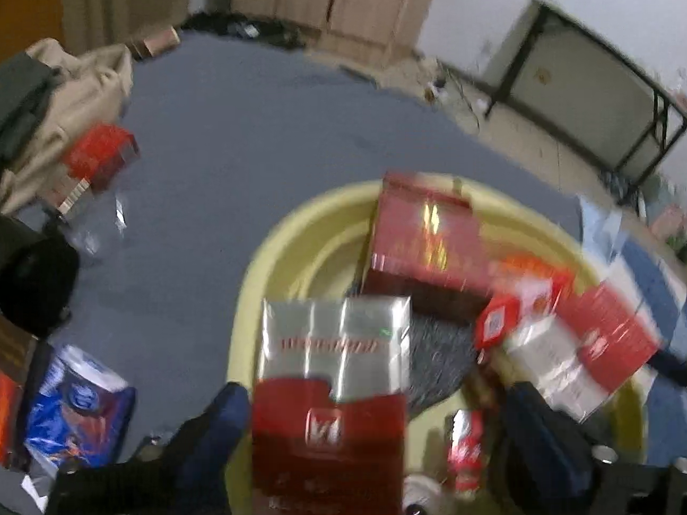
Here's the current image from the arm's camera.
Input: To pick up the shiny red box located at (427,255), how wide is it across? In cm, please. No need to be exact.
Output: 5 cm
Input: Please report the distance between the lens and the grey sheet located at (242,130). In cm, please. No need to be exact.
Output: 24 cm
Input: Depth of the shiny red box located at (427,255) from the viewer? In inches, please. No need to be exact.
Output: 6 in
